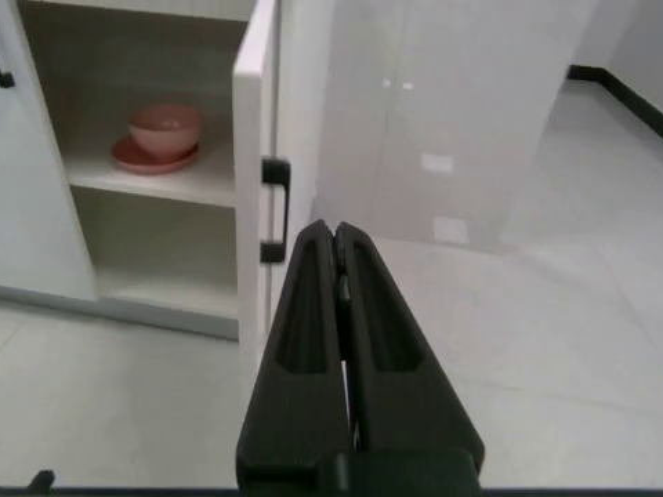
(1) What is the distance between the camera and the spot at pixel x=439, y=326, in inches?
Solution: about 45 inches
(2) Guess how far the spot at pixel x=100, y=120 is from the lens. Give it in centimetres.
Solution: about 100 centimetres
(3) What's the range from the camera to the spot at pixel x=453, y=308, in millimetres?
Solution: about 1201 millimetres
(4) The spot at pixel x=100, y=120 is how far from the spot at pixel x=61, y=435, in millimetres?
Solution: about 681 millimetres
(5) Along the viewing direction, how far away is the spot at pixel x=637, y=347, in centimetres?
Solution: about 116 centimetres
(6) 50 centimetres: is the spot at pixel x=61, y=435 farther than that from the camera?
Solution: yes
